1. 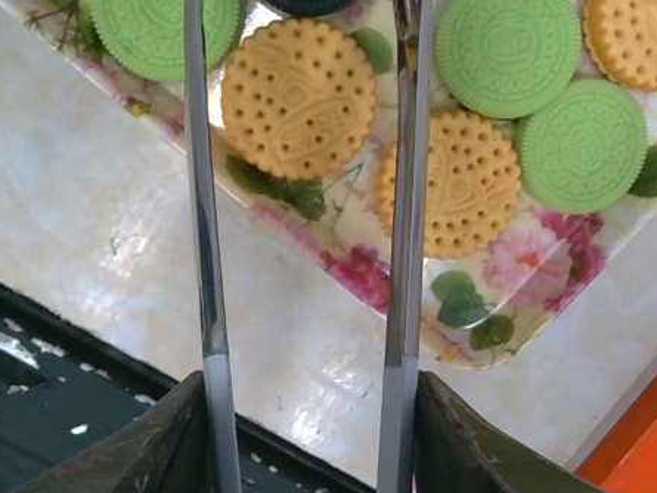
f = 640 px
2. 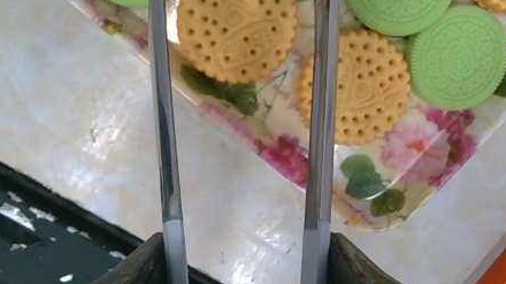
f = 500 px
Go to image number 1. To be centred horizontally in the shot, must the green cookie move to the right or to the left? Left
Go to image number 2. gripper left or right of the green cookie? Left
